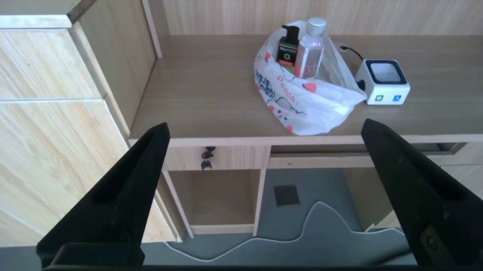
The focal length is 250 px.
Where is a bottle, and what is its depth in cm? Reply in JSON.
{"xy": [311, 44], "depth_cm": 49.0}
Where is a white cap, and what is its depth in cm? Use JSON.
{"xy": [318, 22], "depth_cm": 47.2}
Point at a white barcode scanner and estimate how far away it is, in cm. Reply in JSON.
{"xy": [381, 80], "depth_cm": 57.5}
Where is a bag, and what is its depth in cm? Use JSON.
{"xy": [311, 105], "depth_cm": 49.1}
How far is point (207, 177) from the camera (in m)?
1.06
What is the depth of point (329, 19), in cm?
76.1
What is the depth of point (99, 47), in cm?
40.4
